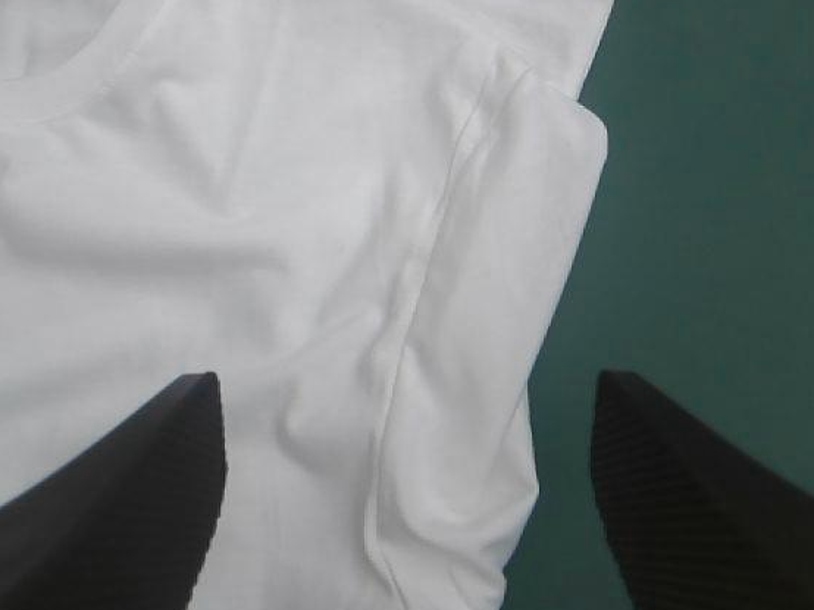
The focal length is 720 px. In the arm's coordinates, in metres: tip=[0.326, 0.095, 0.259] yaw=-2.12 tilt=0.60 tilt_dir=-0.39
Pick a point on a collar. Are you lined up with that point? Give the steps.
Collar: at (105, 61)
Where the gripper would land if lowered straight down: (439, 414)
Offset right in the image ≈ -0.151 m
Offset up in the image ≈ 0.151 m
Image right, in the arm's axes = (cos(yaw), sin(yaw)) = (cos(-2.12), sin(-2.12)) = (-0.522, -0.853)
Image up, in the arm's axes = (-sin(yaw), cos(yaw)) = (0.853, -0.522)
Move = offset right * image right + offset up * image up = -0.151 * (-0.522, -0.853) + 0.151 * (0.853, -0.522) = (0.208, 0.050) m
Goal = tip + move = (0.326, 0.095) + (0.208, 0.050) = (0.534, 0.145) m
Length of the move = sqrt(0.208^2 + 0.050^2) = 0.214 m
Lined up (within 0.02 m)? 0.214 >= 0.02, so no
